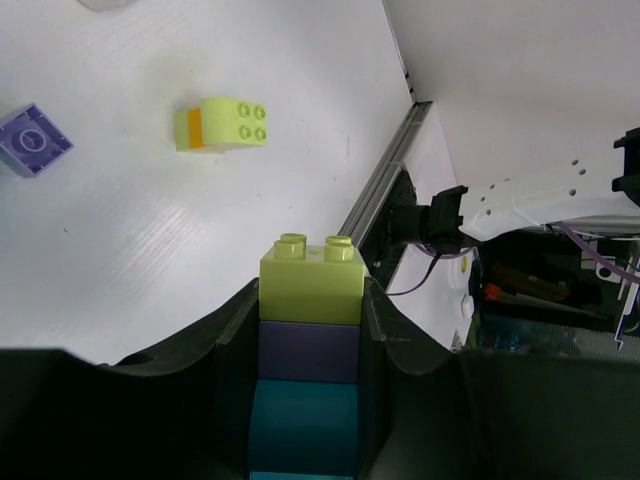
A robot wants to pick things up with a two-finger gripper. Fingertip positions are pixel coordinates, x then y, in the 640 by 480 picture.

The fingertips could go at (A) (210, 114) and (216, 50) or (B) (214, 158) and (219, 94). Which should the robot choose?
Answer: B

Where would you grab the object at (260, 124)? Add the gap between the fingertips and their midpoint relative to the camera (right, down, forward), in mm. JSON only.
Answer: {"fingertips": [[219, 91], [222, 161]], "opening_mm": 53, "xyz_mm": [-78, -91, 307]}

